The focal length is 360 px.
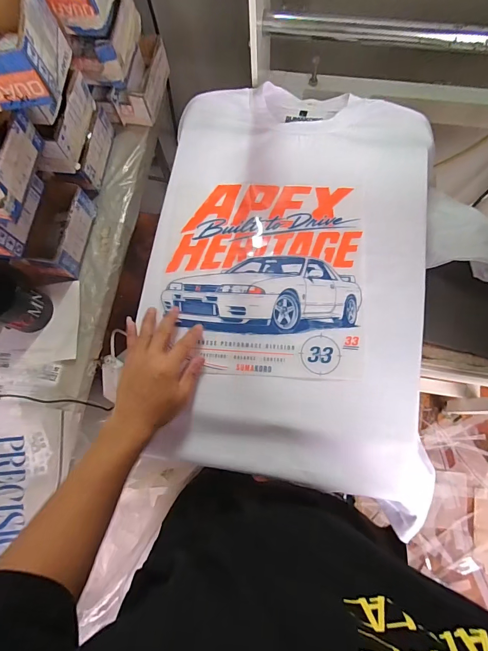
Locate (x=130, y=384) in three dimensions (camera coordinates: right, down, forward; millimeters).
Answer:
(-141, 73, 446)

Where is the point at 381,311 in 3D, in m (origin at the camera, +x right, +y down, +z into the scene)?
(0.194, -0.019, 0.503)

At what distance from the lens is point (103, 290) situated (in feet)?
2.206

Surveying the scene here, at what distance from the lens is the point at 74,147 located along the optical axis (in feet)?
2.089

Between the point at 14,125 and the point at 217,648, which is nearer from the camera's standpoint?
the point at 217,648

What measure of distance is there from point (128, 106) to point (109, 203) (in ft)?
0.644

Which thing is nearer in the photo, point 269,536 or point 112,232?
point 269,536

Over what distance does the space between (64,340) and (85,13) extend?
553 mm

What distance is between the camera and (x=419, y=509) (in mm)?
483

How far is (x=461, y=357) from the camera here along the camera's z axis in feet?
1.896

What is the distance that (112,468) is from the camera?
40.0cm

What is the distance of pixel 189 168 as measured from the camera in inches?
22.67

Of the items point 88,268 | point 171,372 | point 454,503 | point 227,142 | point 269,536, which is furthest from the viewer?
point 454,503

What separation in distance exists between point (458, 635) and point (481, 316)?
0.475 meters

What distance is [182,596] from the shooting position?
1.378ft

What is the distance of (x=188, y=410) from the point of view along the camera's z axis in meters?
0.489

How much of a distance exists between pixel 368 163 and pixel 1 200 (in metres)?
0.541

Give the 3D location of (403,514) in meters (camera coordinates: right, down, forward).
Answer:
(0.220, 0.261, 0.493)

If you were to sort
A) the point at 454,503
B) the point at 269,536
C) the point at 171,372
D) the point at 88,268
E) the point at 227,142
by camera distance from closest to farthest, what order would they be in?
the point at 269,536
the point at 171,372
the point at 227,142
the point at 88,268
the point at 454,503

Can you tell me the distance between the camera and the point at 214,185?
0.570 metres

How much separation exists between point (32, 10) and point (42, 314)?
438 millimetres

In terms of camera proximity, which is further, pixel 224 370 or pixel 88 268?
pixel 88 268

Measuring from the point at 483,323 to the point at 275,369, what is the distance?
1.208 feet
